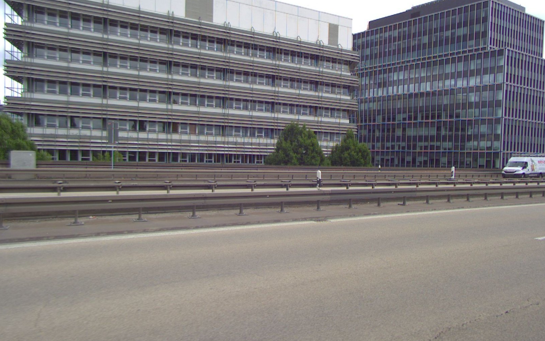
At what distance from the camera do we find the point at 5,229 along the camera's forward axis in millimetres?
6514

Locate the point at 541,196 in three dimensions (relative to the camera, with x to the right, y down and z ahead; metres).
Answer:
(12.76, 1.21, 15.88)

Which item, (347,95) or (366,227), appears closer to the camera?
(366,227)

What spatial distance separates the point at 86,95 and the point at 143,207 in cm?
4293

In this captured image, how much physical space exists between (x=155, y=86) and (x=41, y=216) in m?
42.3

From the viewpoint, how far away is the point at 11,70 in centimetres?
3981

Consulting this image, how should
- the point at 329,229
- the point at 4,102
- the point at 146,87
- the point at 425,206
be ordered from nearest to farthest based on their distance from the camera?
the point at 329,229
the point at 425,206
the point at 4,102
the point at 146,87

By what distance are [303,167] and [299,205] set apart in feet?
54.7

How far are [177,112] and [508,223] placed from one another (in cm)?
4499

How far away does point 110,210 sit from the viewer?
8277mm

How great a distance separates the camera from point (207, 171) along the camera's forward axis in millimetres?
23404

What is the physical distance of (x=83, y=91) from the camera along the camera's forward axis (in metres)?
43.0

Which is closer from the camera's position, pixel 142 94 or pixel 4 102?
pixel 4 102

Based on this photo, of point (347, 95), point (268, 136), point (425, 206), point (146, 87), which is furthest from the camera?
point (347, 95)

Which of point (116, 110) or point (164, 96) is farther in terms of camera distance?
point (164, 96)

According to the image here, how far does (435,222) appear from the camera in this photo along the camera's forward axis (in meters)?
8.70

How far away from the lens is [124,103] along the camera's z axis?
148 feet

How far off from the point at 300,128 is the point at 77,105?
1179 inches

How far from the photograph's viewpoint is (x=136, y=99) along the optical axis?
46791mm

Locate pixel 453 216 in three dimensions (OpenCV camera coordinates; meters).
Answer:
(5.36, 1.30, 9.85)

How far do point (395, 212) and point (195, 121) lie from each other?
43945 mm

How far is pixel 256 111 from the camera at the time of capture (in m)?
54.6

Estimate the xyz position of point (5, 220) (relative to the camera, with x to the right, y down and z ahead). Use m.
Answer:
(-5.87, 1.05, 7.26)
